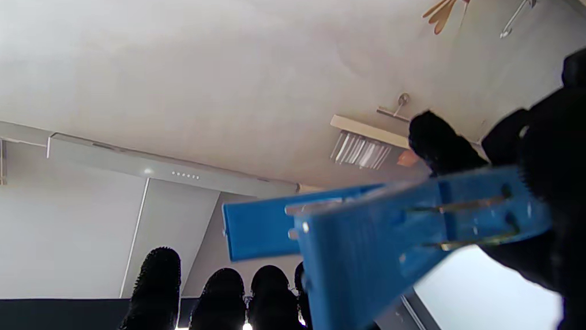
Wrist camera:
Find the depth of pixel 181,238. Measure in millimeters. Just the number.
840
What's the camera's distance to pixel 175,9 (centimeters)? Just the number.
54.7
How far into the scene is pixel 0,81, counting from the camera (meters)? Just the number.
0.514
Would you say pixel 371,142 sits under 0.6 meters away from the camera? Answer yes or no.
No
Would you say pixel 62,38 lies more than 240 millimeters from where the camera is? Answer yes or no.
Yes
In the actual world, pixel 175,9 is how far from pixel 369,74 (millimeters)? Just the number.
430
